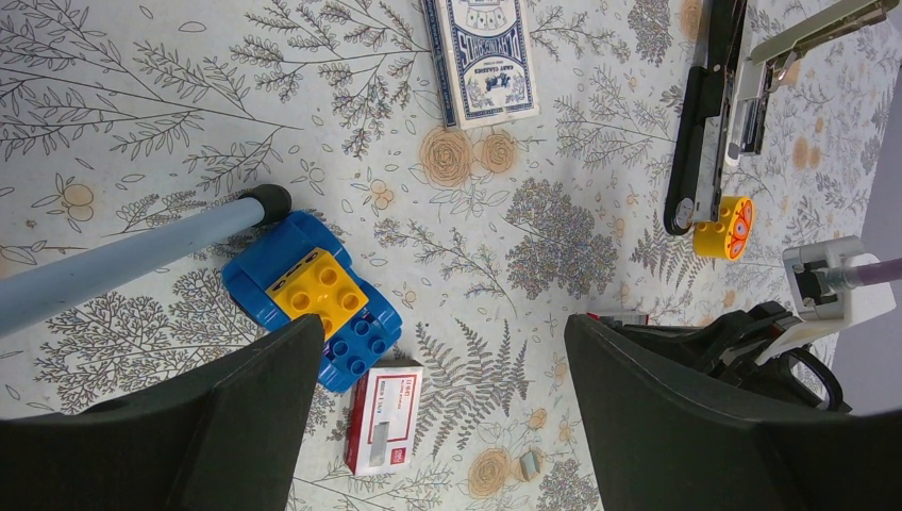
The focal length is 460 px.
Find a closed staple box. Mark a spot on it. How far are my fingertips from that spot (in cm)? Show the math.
Where the fingertips would meet: at (446, 318), depth ≈ 14.9 cm
Closed staple box: at (383, 415), depth ≈ 27.7 cm
Forward = object depth - fingertip depth = 27.7 - 14.9 = 12.8 cm
Right of the fingertips ≈ -4.0 cm
Down from the fingertips ≈ 7.5 cm
Straight-line distance = √(forward² + right² + down²) = √(12.8² + (-4.0)² + 7.5²) = 15.4 cm
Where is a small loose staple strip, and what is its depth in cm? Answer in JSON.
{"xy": [529, 463], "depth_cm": 37.0}
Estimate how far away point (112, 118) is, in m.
0.20
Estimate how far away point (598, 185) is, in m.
0.37
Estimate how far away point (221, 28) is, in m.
0.22
